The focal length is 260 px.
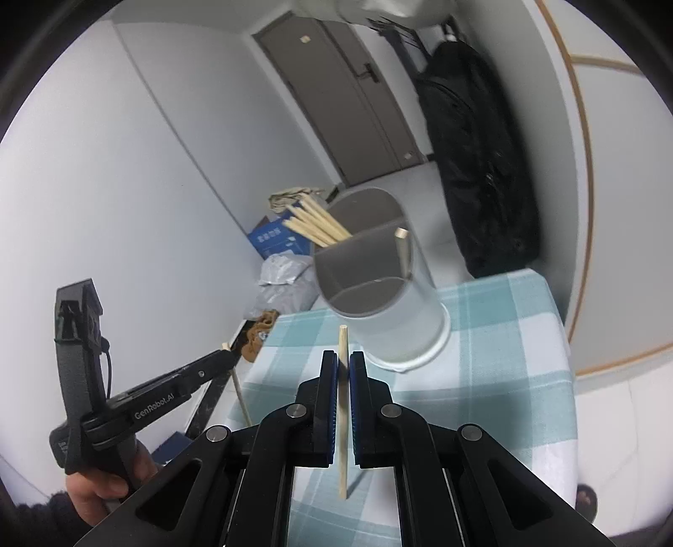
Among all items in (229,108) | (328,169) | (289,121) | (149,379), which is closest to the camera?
(149,379)

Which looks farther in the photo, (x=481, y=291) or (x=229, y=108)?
(x=229, y=108)

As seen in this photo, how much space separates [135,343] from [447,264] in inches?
52.59

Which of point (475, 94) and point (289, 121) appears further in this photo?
point (289, 121)

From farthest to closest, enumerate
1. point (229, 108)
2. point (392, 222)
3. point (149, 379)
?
point (229, 108), point (149, 379), point (392, 222)

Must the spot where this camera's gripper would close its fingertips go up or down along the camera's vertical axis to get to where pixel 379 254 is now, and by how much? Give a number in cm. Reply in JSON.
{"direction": "up", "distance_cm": 7.4}

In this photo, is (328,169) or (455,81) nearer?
(455,81)

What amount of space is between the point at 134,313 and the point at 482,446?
1.171 metres

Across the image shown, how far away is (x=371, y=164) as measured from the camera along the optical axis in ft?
7.563

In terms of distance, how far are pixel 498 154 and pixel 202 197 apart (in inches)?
52.89

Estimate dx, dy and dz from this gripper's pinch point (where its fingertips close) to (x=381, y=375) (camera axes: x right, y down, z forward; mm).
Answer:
(42, 61, 162)

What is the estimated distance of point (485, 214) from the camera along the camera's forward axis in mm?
359

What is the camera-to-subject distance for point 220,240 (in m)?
1.245

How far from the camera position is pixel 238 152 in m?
1.425

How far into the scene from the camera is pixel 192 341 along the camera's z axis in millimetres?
1025

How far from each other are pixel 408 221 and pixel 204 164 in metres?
1.433

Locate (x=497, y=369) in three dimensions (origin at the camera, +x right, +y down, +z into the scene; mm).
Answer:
(154, 78, 221)

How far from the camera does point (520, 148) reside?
28.4 cm

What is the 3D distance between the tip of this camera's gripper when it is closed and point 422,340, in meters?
0.152

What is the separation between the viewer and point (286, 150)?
1.888 m

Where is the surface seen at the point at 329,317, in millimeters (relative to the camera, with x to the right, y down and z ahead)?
(-24, 42, 420)

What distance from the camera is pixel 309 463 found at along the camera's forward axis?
6.8 centimetres

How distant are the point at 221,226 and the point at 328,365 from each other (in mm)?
1382

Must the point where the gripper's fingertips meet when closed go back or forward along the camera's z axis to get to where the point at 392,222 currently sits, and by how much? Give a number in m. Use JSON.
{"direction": "forward", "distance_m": 0.108}

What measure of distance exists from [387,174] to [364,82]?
942 millimetres

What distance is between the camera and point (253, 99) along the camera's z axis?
1.567 metres

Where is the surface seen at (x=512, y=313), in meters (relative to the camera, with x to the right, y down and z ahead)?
(0.195, 0.025, 0.257)
